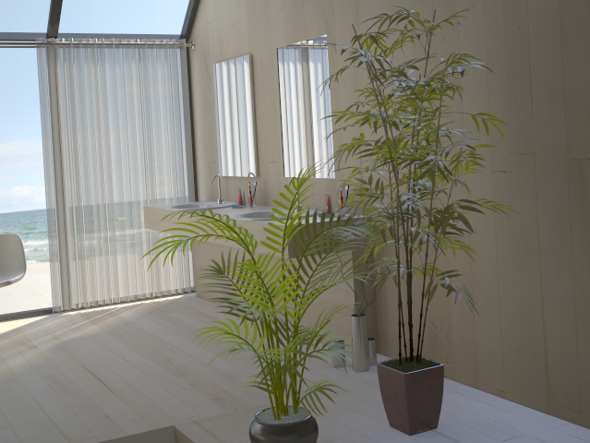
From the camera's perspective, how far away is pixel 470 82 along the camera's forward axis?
374cm

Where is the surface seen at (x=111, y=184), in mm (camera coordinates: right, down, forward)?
(-1434, -295, 6389)

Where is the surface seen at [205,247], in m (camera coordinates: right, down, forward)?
(-0.70, 0.20, 6.45)

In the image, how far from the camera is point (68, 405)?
13.3 ft

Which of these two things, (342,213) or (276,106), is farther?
(276,106)

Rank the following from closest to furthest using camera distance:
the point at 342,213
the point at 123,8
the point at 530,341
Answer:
the point at 342,213 < the point at 530,341 < the point at 123,8

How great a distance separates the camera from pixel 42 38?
606cm

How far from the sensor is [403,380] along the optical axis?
3.34 m

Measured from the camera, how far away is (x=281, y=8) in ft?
17.3

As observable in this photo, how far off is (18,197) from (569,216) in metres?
14.1

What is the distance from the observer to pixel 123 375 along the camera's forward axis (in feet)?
14.9

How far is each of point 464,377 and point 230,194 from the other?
9.11ft

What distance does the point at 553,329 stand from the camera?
3465 millimetres

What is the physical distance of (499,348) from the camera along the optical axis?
12.4ft

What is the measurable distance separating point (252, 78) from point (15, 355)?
2392 millimetres

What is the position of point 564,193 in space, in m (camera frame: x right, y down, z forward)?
(1.10, -0.12, 3.32)

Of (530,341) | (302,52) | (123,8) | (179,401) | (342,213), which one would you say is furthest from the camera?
(123,8)

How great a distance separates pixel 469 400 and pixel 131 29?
1385cm

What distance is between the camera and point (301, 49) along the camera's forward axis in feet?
16.7

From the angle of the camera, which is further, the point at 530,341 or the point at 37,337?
the point at 37,337

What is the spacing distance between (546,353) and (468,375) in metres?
0.55

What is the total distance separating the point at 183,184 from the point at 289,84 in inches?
68.8

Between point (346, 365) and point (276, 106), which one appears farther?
point (276, 106)
